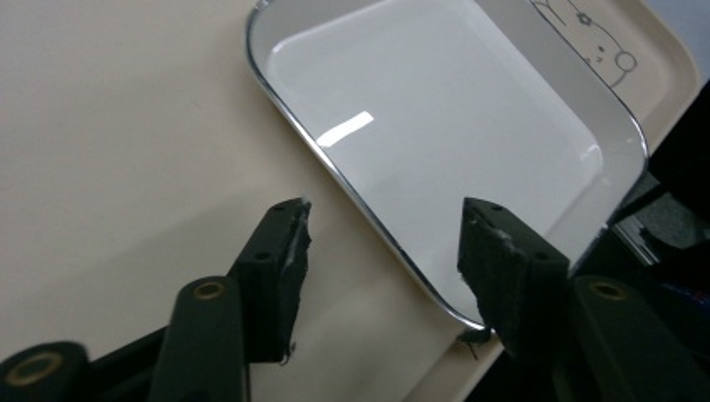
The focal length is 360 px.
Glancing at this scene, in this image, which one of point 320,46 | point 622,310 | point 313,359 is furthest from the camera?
point 320,46

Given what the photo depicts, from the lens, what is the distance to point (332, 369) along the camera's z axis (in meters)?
0.142

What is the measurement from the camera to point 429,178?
7.28 inches

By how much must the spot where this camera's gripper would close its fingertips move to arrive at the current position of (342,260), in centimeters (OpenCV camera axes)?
(-1.5, 1.8, 4.5)

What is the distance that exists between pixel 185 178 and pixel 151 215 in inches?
0.79

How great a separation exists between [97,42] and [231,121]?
71mm

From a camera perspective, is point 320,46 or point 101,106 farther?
point 320,46

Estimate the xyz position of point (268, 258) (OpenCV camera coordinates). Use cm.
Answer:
(-1.8, 1.2, 7.5)

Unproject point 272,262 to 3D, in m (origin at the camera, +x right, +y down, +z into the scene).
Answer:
(-0.017, 0.012, 0.074)

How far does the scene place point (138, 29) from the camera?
0.174m

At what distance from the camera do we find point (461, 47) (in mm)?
222

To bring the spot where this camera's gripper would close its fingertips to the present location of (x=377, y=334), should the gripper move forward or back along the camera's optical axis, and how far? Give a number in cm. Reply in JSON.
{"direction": "forward", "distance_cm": 3.7}

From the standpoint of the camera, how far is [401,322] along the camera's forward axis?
0.508 feet

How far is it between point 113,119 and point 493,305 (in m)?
0.166

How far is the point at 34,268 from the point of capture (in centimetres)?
13.0

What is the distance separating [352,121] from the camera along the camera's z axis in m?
0.184

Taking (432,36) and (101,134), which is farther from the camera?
(432,36)

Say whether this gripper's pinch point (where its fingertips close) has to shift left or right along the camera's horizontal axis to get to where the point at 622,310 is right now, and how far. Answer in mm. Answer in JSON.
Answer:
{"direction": "right", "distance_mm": 35}

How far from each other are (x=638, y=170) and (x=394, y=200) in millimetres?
149

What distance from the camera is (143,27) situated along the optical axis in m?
0.174

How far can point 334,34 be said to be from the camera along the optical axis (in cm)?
20.1

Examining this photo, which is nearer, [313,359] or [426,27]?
[313,359]

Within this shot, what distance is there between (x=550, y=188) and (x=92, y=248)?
0.222 meters

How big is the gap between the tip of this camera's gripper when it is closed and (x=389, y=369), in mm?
70

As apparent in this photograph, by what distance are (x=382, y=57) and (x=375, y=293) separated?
0.129m

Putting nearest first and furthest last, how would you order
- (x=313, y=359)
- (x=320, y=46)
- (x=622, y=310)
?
(x=622, y=310)
(x=313, y=359)
(x=320, y=46)

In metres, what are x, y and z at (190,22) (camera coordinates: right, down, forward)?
(-0.083, -0.090, 0.181)
